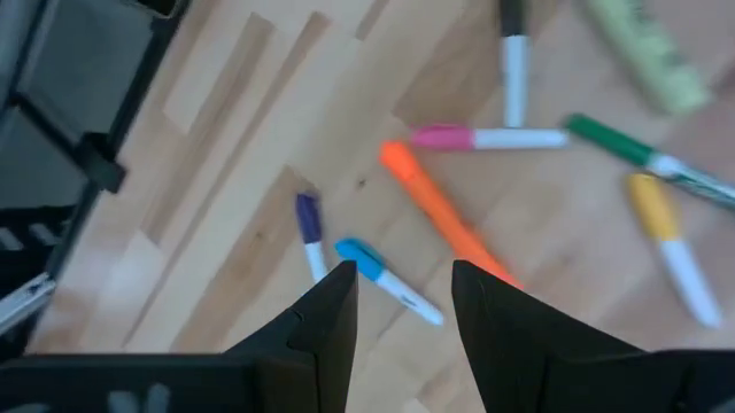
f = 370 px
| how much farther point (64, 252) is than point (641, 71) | 17.1 centimetres. |
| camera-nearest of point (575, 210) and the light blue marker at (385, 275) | Point (575, 210). |
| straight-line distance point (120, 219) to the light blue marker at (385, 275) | 25.4 centimetres. |
